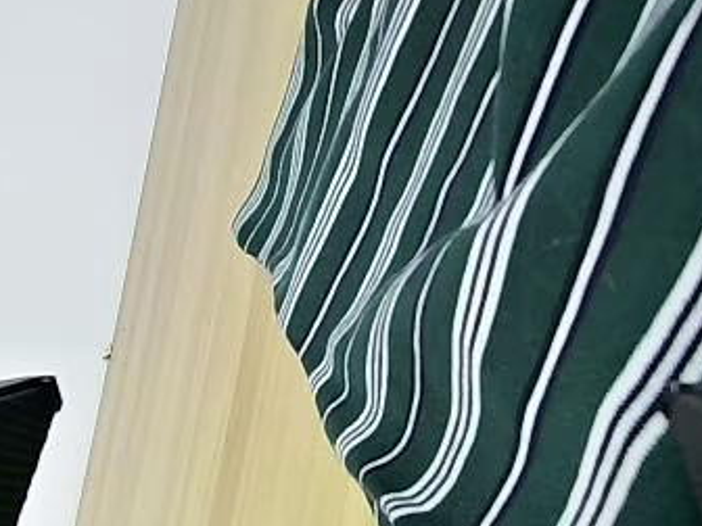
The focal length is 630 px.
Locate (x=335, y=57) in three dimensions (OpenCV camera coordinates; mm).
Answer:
(-6, -72, 232)

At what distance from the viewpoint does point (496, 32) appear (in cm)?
15.1

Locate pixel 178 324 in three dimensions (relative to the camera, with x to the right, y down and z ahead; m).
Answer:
(-0.112, 0.041, 0.407)

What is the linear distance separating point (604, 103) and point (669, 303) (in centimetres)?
3.3

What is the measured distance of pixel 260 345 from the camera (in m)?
0.275

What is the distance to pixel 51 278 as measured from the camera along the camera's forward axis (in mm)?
733

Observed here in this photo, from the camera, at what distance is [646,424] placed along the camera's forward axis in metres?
0.085

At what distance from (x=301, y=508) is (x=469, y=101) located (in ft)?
0.457

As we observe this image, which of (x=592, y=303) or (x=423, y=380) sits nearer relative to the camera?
(x=592, y=303)

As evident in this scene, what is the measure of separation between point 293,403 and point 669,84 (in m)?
0.172

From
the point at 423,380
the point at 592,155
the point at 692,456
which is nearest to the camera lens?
the point at 692,456

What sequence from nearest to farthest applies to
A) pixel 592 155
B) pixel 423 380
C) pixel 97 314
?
pixel 592 155, pixel 423 380, pixel 97 314

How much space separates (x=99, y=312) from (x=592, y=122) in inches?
29.25

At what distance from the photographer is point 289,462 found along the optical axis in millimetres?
224

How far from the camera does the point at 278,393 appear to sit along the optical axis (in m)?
0.244

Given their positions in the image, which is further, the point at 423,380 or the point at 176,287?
the point at 176,287

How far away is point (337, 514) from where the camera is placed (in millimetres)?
188

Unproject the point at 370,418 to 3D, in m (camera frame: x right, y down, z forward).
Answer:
(0.005, 0.037, 0.146)

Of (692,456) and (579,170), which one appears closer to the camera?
(692,456)

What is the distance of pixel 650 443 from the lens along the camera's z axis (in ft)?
0.276

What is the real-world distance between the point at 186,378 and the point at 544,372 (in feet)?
0.971

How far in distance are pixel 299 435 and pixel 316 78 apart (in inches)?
5.20

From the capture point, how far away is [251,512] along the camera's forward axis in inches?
9.42
